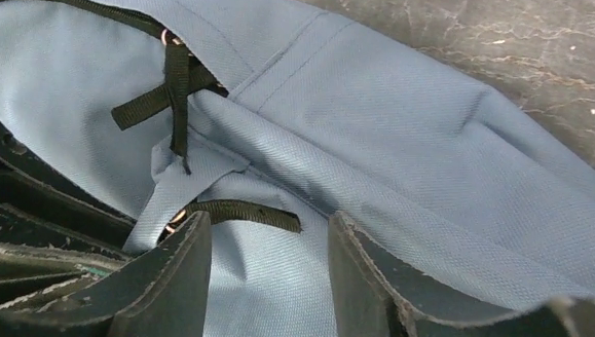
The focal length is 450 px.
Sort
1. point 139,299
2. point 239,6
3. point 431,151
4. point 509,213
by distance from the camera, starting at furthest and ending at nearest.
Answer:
1. point 239,6
2. point 431,151
3. point 509,213
4. point 139,299

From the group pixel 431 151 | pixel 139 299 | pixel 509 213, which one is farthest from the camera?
pixel 431 151

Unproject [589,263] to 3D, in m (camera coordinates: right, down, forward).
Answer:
(0.091, 0.030, 0.143)

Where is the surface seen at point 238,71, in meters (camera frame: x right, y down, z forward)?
(-0.026, -0.043, 0.194)

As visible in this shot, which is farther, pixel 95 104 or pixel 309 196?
pixel 95 104

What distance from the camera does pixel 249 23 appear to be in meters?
0.20

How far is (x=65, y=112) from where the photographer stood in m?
0.21

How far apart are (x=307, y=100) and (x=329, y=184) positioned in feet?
0.13

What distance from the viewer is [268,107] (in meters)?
0.19

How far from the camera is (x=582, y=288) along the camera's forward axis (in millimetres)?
139

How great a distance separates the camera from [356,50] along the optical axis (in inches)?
7.77

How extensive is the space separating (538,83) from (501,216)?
83mm

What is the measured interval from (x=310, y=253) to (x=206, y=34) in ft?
0.34

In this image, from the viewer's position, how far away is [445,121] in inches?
7.40

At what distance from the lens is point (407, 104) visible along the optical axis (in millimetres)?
189

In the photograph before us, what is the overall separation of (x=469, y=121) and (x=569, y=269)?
0.07 meters

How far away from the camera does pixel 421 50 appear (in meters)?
0.23

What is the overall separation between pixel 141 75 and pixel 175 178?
57 mm

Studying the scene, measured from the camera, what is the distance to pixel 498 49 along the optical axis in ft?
0.70

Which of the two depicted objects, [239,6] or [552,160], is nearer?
[552,160]

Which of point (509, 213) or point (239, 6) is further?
point (239, 6)

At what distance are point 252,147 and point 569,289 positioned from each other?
12.0 cm

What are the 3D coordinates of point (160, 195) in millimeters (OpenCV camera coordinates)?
(-56, 11, 178)
